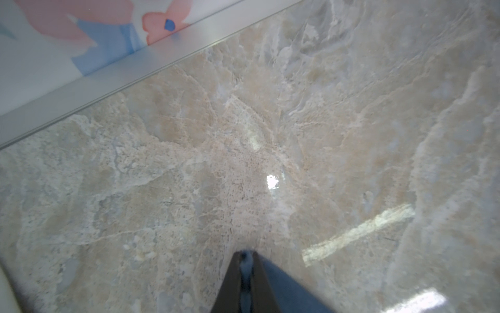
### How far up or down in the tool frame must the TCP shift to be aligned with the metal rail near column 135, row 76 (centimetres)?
Shift 8.2 cm up.

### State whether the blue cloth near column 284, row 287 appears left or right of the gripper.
The blue cloth near column 284, row 287? right.

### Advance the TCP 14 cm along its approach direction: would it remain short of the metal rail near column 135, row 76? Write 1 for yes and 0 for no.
0

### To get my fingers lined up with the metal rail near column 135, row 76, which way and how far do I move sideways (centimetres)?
Should be 7.4 cm left.

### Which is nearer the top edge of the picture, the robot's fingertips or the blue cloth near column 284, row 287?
The robot's fingertips are nearer the top of the picture than the blue cloth near column 284, row 287.

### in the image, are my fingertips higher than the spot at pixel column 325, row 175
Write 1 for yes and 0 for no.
0.

